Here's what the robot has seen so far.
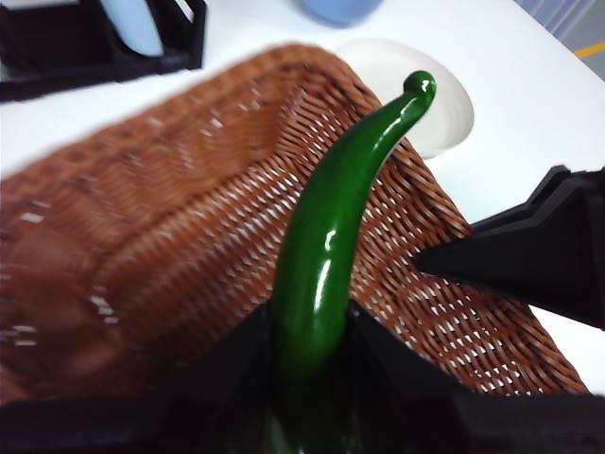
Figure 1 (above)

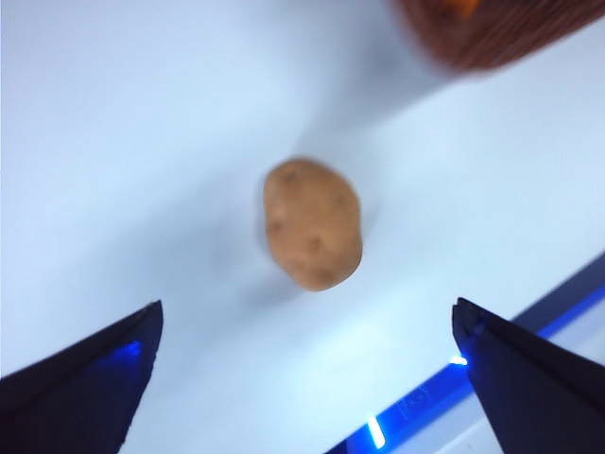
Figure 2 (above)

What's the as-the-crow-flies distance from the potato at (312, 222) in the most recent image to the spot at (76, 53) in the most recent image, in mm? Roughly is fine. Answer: 246 mm
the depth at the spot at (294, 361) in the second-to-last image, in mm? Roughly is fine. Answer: 109 mm
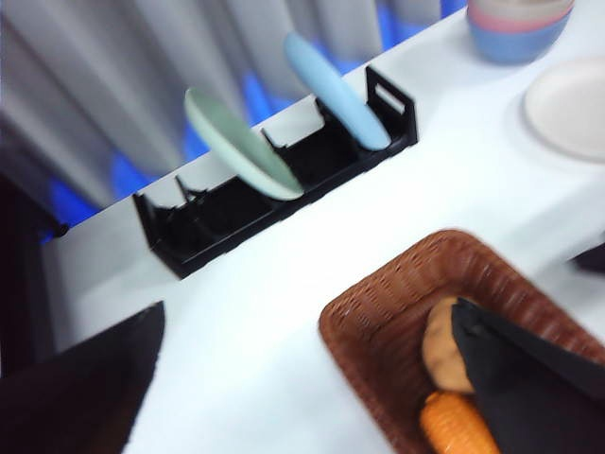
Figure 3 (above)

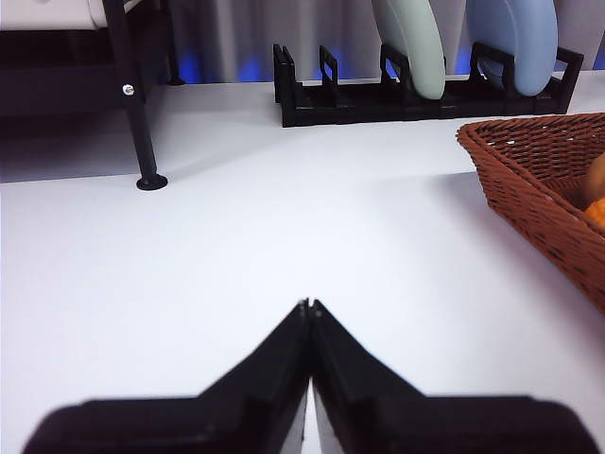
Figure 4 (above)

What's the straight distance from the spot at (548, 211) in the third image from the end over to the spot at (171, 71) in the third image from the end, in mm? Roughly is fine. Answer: 310 mm
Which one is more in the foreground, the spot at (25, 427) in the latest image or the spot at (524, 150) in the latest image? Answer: The spot at (25, 427) in the latest image
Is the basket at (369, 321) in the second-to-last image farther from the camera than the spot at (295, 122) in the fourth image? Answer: No
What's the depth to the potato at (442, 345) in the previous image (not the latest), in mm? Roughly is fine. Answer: 396 mm
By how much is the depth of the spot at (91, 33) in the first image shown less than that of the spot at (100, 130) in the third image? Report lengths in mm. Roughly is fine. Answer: 206 mm
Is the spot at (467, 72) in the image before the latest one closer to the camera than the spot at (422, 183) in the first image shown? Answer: No
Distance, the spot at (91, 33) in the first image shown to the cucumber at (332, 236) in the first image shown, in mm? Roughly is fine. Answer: 468 mm
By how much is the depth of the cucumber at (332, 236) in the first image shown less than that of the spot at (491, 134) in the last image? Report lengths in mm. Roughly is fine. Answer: 267 mm
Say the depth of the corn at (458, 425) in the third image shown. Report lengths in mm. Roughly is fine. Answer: 361 mm
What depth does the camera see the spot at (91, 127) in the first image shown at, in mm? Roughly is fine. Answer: 423 mm
